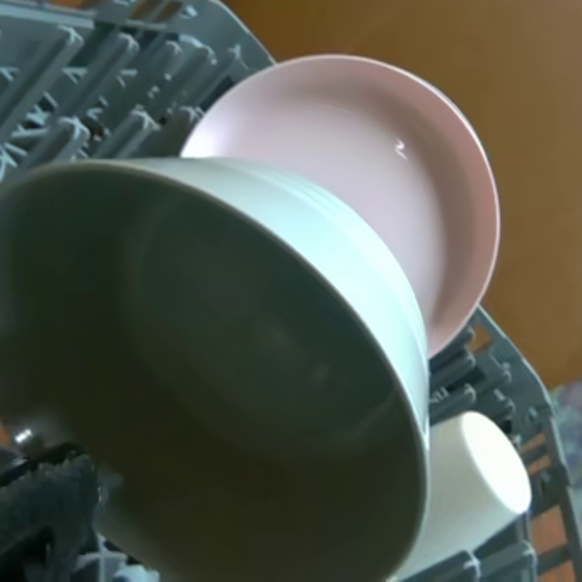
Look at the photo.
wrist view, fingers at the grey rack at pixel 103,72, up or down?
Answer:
up
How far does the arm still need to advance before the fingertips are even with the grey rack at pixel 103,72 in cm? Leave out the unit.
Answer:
33.6
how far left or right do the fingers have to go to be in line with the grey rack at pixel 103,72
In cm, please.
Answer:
17.9 to the left
